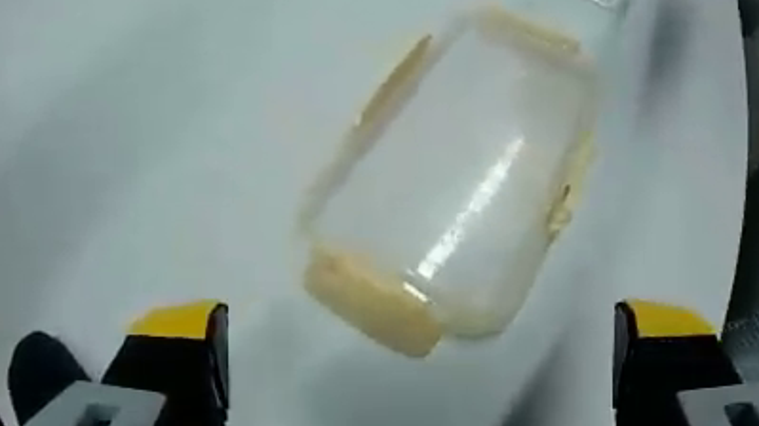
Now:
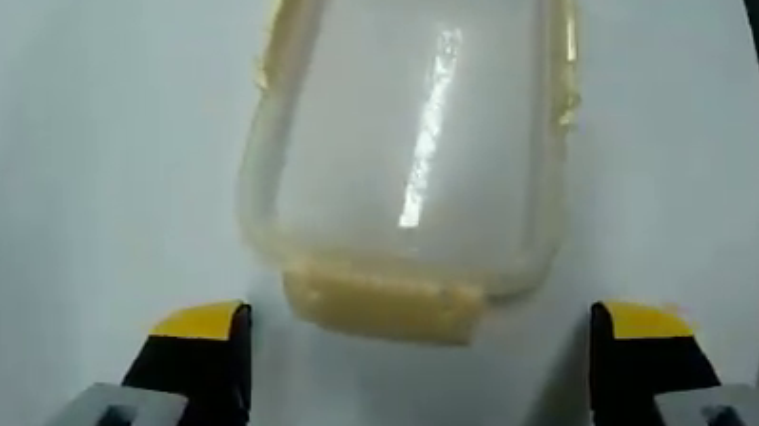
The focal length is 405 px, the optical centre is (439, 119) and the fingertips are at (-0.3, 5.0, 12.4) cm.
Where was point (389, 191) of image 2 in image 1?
[413, 231]
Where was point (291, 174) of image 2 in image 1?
[347, 191]
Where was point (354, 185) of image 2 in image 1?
[391, 223]
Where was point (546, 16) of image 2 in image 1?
[571, 153]
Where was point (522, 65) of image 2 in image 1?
[542, 182]
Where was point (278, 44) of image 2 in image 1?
[378, 102]
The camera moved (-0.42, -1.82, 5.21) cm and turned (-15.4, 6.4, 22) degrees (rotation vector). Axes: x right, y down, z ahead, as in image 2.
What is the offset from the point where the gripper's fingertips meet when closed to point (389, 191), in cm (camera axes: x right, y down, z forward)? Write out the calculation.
Match in image 1: (413, 231)
Lens distortion: small
Without the rotation = (413, 231) rotated by (15.4, -6.4, -22) degrees = (392, 132)
Shift in y = 132 - 191 = -59 px
Pixels from centre = 132 - 119 = 13 px
Depth = (focal length · move down - pixels from centre · move ahead) / shift = (405 · (-1.82) - 13 · 5.21) / (-59) = (-737.1 - 67.73) / (-59) = -804.83 / (-59) = 13.6 cm
Right of the camera = (x - centre x) · depth / focal length = (389 - 439) · 13.6 / 405 = -1.7 cm
Down from the camera = (y - centre y) · depth / focal length = (191 - 119) · 13.6 / 405 = 2.4 cm
Offset = (right, down, depth) - fingertips = (-1.7, 2.4, 13.6) - (-0.3, 5.0, 12.4) = (-1.4, -2.6, 1.2) cm
Between the fingers? no
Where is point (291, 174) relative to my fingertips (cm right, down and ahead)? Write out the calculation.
Match in image 1: (347, 191)
Lens distortion: small
Without the rotation = (347, 191) rotated by (15.4, -6.4, -22) degrees = (315, 122)
Shift in y = 122 - 174 = -52 px
Pixels from centre = 122 - 119 = 3 px
Depth = (focal length · move down - pixels from centre · move ahead) / shift = (405 · (-1.82) - 3 · 5.21) / (-52) = (-737.1 - 15.63) / (-52) = -752.73 / (-52) = 14.5 cm
Right of the camera ≈ -5.6 cm
Down from the camera ≈ 2.1 cm
Offset = (right, down, depth) - fingertips = (-5.6, 2.1, 14.5) - (-0.3, 5.0, 12.4) = (-5.3, -2.9, 2.1) cm
Between the fingers? no
